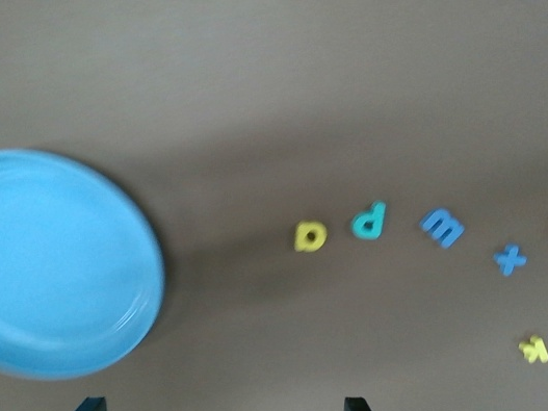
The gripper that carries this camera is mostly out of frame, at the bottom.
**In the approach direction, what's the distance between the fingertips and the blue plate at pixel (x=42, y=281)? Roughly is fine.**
18 cm

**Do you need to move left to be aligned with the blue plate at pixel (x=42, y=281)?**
yep

